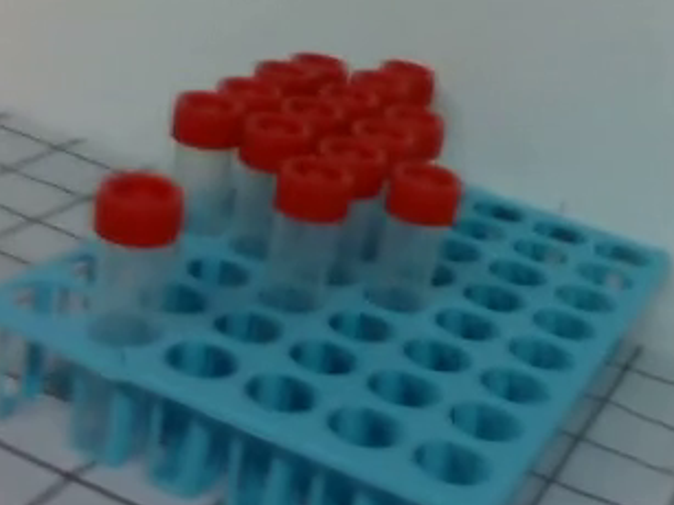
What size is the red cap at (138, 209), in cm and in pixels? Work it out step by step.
Physical size ~ 2.9 cm
Edges: (95, 209), (183, 209)
Size in the image = 183 - 95 = 88 px
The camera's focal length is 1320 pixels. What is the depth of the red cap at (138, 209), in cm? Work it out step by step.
Depth = focal length * physical size / size in the image = 1320 * 2.9 / 88 = 43.5 cm
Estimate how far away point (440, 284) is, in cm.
59.3
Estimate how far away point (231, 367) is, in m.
0.486
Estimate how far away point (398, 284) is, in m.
0.551
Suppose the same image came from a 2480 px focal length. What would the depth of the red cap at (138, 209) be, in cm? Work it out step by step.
Depth = focal length * physical size / size in the image = 2480 * 2.9 / 88 = 81.7 cm
